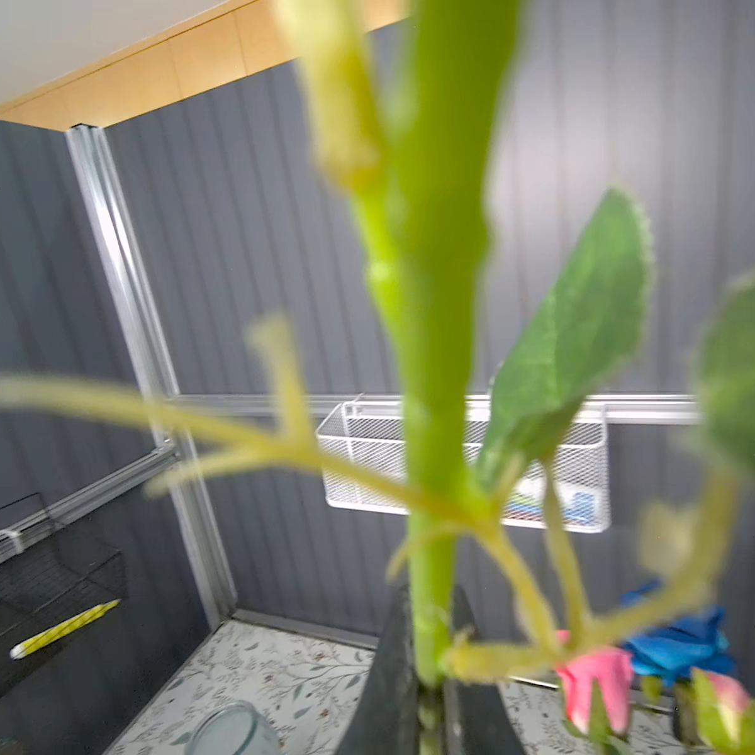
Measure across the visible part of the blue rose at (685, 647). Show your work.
True size ≈ 5.6 cm
Edge pixels: (632, 660), (726, 639)
Size in pixels = √((726 - 632)² + (660 - 639)²) = 96 px
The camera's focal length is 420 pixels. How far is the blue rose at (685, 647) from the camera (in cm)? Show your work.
Depth = focal length · true size / size in pixels = 420 · 5.6 / 96 = 24.5 cm
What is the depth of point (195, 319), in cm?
78.7
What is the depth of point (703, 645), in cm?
24.9
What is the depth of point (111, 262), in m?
0.763
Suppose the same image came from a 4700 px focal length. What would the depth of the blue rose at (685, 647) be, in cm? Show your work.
Depth = focal length · true size / size in pixels = 4700 · 5.6 / 96 = 274.2 cm
